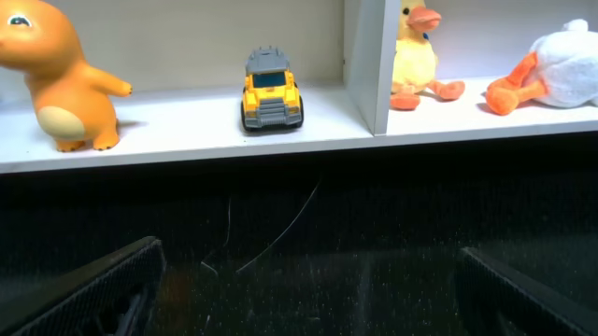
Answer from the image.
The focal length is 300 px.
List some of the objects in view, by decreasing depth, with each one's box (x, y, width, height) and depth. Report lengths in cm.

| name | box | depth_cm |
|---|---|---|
| yellow plush duck | [390, 0, 74, 110] | 33.6 |
| yellow toy truck | [241, 48, 63, 84] | 30.3 |
| white plush toy | [486, 20, 112, 95] | 29.5 |
| orange dinosaur toy | [0, 0, 132, 152] | 28.4 |

